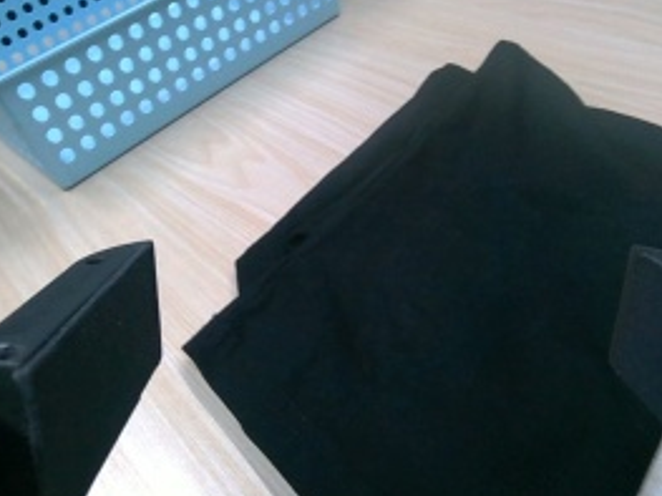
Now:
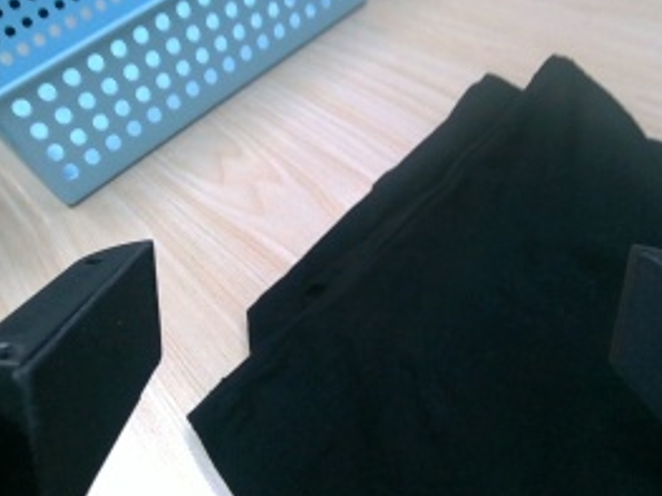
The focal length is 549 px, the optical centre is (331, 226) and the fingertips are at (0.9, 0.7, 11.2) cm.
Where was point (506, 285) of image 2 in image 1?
[465, 222]
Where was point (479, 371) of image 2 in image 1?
[442, 290]
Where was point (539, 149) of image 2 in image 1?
[491, 116]
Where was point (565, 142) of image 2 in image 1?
[513, 109]
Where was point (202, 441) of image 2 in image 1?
[197, 365]
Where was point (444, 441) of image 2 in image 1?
[413, 346]
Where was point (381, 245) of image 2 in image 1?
[355, 197]
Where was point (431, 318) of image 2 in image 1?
[400, 252]
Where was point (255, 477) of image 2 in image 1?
[245, 389]
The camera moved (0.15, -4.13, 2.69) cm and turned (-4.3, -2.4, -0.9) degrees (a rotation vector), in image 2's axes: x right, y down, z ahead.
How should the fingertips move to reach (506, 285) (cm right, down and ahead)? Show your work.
Same point in image 1: (465, 222)
Lens distortion: small
Corrected for the turn = (465, 222) rotated by (4.3, 2.4, 0.9) degrees = (490, 183)
Shift in y = 183 - 285 = -102 px
Pixels from centre = 183 - 226 = -43 px
Depth = (focal length * move down - pixels from centre * move ahead) / shift = (549 * (-4.13) - (-43) * 2.69) / (-102) = (-2267.37 - (-115.67)) / (-102) = -2151.7 / (-102) = 21.1 cm
Right of the camera = (x - centre x) * depth / focal length = (506 - 331) * 21.1 / 549 = 6.7 cm
Down from the camera = (y - centre y) * depth / focal length = (285 - 226) * 21.1 / 549 = 2.3 cm
From the fingertips = (right, down, depth) - fingertips = (6.7, 2.3, 21.1) - (0.9, 0.7, 11.2) = (5.8, 1.6, 9.9) cm
Between the fingers? no
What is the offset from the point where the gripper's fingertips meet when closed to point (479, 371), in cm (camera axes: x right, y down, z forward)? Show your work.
Same point in image 1: (442, 290)
Lens distortion: small
Corrected for the turn = (442, 290) rotated by (4.3, 2.4, 0.9) degrees = (465, 251)
Shift in y = 251 - 371 = -120 px
Pixels from centre = 251 - 226 = 25 px
Depth = (focal length * move down - pixels from centre * move ahead) / shift = (549 * (-4.13) - 25 * 2.69) / (-120) = (-2267.37 - 67.25) / (-120) = -2334.62 / (-120) = 19.5 cm
Right of the camera = (x - centre x) * depth / focal length = (479 - 331) * 19.5 / 549 = 5.3 cm
Down from the camera = (y - centre y) * depth / focal length = (371 - 226) * 19.5 / 549 = 5.2 cm
From the fingertips = (right, down, depth) - fingertips = (5.3, 5.2, 19.5) - (0.9, 0.7, 11.2) = (4.4, 4.5, 8.3) cm
Between the fingers? no
